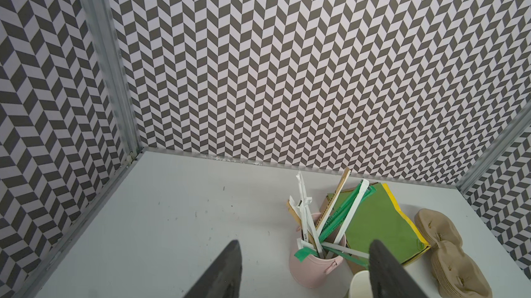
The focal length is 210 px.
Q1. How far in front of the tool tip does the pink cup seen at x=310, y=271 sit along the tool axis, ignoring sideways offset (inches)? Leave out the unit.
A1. 7.1

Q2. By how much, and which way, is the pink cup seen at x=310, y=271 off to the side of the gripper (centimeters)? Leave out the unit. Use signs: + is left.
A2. -2.6

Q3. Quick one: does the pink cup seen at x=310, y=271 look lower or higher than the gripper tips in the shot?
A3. lower

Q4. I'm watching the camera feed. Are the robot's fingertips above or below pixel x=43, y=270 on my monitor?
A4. above

